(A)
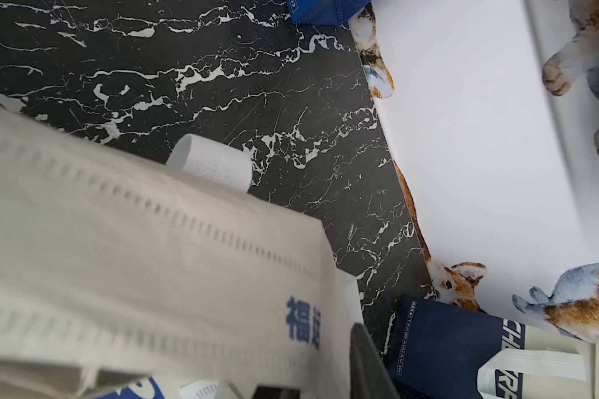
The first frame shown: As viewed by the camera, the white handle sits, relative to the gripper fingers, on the right.
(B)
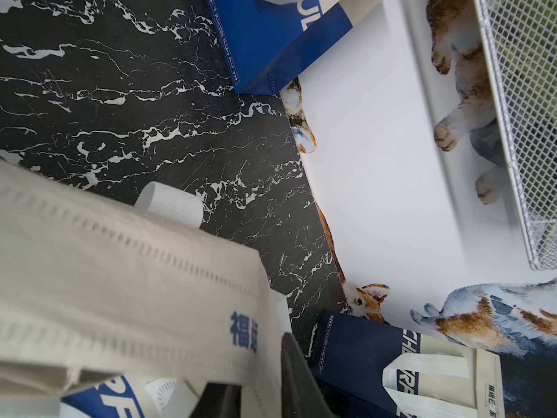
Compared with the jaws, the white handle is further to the right in the image.
